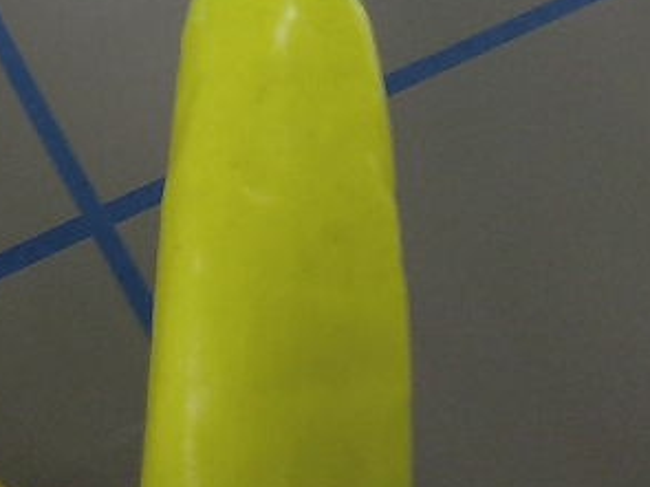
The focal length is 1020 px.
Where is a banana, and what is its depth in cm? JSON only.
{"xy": [278, 433], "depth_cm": 12.2}
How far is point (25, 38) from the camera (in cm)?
45.2
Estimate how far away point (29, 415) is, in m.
0.383
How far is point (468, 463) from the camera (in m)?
0.385
